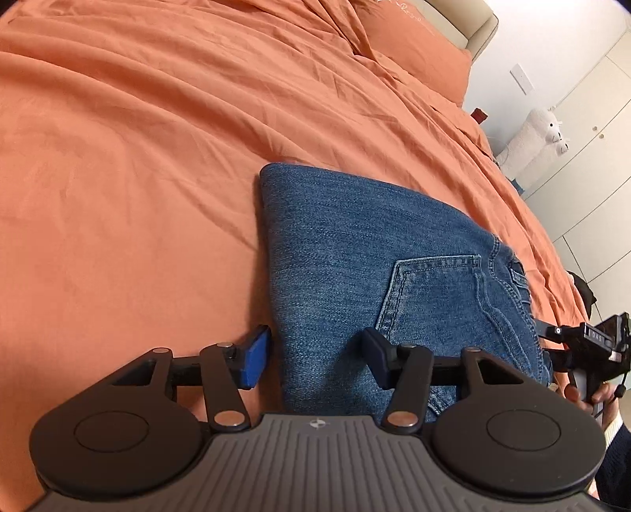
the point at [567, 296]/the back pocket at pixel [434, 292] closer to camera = back pocket at pixel [434, 292]
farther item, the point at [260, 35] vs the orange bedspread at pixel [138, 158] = point at [260, 35]
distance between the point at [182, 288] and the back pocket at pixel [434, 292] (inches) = 5.8
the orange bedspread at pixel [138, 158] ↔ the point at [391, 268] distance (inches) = 6.8
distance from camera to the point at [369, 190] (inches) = 7.7
